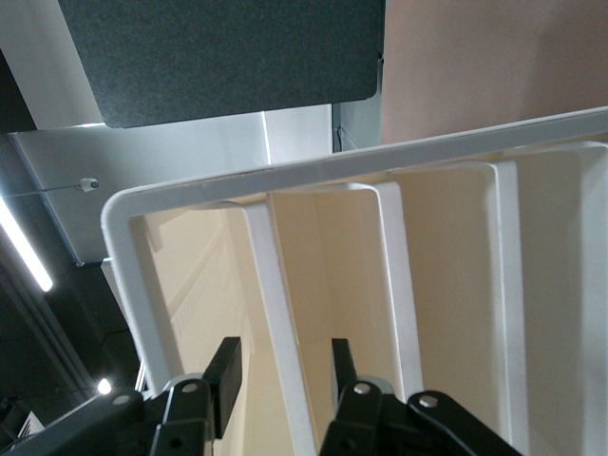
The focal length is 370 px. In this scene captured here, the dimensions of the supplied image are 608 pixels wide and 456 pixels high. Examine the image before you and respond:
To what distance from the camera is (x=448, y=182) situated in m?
0.233

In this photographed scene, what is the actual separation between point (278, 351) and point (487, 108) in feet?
1.007

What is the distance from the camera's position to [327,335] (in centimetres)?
52.6

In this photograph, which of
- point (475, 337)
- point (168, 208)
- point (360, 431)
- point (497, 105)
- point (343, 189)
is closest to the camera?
point (360, 431)

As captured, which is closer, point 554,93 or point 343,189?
point 343,189

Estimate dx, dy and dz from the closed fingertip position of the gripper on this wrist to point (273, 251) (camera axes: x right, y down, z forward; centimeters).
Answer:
(-0.6, -5.3, 1.5)

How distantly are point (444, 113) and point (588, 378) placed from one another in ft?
1.001

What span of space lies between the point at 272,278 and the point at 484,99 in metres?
0.298

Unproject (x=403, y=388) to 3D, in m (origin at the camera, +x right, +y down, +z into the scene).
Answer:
(0.055, 0.089, 0.208)

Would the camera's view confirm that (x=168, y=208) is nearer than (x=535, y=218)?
Yes

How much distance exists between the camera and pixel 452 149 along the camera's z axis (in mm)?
182

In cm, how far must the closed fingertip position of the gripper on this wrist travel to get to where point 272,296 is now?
3.6

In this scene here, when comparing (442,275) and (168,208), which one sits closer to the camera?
(168,208)

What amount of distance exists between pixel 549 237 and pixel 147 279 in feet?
0.867

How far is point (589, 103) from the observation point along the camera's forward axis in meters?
0.245

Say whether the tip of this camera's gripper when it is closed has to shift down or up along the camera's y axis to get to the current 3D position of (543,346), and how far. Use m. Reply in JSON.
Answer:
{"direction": "down", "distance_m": 0.027}

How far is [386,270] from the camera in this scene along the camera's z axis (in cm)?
19.9

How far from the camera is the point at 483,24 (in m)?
0.341

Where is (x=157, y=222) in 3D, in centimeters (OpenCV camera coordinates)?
(-8.2, -0.5, 20.1)

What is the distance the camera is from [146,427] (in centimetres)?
10.5

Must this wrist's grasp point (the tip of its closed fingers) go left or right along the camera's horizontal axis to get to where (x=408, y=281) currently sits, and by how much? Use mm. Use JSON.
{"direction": "right", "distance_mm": 64}

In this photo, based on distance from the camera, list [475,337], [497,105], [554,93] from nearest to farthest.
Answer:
[475,337], [554,93], [497,105]

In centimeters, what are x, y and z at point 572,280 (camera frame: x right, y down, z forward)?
(18.2, 3.3, 25.0)

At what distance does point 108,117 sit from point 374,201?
2.772 meters

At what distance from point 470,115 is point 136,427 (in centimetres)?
39.4

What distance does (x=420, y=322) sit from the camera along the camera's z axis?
26.5cm

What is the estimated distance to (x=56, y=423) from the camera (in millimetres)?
98
